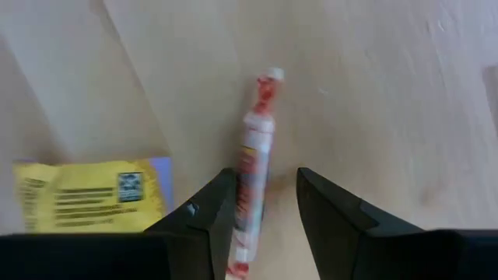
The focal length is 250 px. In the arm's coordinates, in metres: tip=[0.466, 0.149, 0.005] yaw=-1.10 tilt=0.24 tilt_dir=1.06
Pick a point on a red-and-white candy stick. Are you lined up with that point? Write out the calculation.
Red-and-white candy stick: pixel (253, 155)
Where the gripper would land: (272, 179)
Offset right in the picture ≈ -0.007 m
Offset up in the picture ≈ 0.013 m
Picture right, in the arm's axes = (cos(yaw), sin(yaw)) = (cos(-1.10), sin(-1.10)) = (0.454, -0.891)
Picture up, in the arm's axes = (-sin(yaw), cos(yaw)) = (0.891, 0.454)
Move = offset right × picture right + offset up × picture up = -0.007 × (0.454, -0.891) + 0.013 × (0.891, 0.454) = (0.008, 0.012) m
Goal = tip + move = (0.466, 0.149) + (0.008, 0.012) = (0.474, 0.161) m
Distance to move = √(0.008² + 0.012²) = 0.014 m
Lined up (within 0.02 m)? 0.014 < 0.02, so yes
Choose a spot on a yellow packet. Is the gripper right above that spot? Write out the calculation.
Yellow packet: pixel (89, 203)
Where the gripper would land: (272, 179)
Offset right in the picture ≈ -0.071 m
Offset up in the picture ≈ -0.007 m
Picture right, in the arm's axes = (cos(yaw), sin(yaw)) = (cos(-1.10), sin(-1.10)) = (0.454, -0.891)
Picture up, in the arm's axes = (-sin(yaw), cos(yaw)) = (0.891, 0.454)
Move = offset right × picture right + offset up × picture up = -0.071 × (0.454, -0.891) + (-0.007) × (0.891, 0.454) = (-0.038, 0.060) m
Goal = tip + move = (0.466, 0.149) + (-0.038, 0.060) = (0.428, 0.209) m
Distance to move = √((-0.038)² + 0.060²) = 0.071 m
Lined up (within 0.02 m)? 0.071 ≥ 0.02, so no
